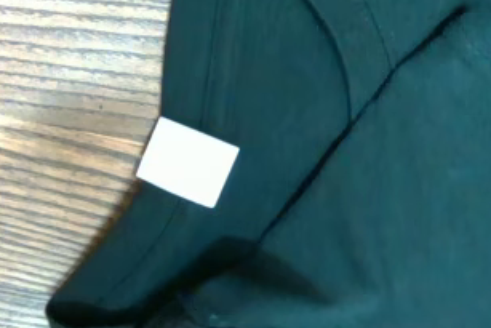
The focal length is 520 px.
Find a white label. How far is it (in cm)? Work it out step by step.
Position in the image: (187, 159)
Edge pixels: (147, 147), (226, 179)
Size in pixels = sqrt((226 - 147)^2 + (179 - 147)^2) = 85 px
Physical size: about 3.4 cm
Depth = focal length * physical size / size in pixels = 520 * 3.4 / 85 = 20.8 cm
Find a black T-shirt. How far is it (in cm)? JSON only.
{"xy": [482, 237], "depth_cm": 23.5}
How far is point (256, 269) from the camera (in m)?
0.228
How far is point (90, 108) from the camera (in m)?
0.207
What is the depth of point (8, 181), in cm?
21.2
